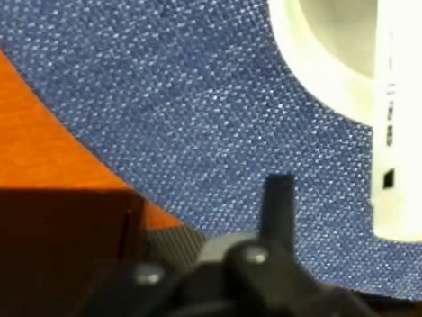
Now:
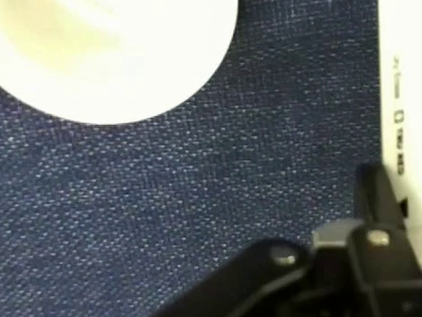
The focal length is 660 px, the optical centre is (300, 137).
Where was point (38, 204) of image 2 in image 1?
[317, 158]
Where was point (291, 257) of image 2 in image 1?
on the gripper
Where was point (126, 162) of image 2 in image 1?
hidden
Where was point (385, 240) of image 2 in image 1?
on the gripper
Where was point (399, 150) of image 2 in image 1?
moved
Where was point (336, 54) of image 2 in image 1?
out of view
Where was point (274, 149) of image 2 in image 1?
out of view
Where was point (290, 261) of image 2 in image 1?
on the gripper
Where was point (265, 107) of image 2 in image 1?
out of view
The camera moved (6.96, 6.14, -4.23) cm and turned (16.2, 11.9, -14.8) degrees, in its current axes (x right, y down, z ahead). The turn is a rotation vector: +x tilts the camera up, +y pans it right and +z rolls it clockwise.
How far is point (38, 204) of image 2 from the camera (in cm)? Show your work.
Match in image 1: (317, 158)
Lens distortion: small
Corrected for the turn = (317, 158) rotated by (-16.2, -11.9, 14.8) degrees = (145, 338)
Parallax in y = 338 - 204 = 134 px
Pixels from centre = 338 - 137 = 201 px
Depth = (focal length * move down - pixels from centre * move ahead) / parallax = (660 * 6.14 - 201 * (-4.23)) / 134 = (4052.4 - (-850.23)) / 134 = 4902.63 / 134 = 36.6 cm
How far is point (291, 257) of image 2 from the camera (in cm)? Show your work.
Match in image 1: it moves with the camera, so can't triangulate
Depth by eye: about 11.9 cm
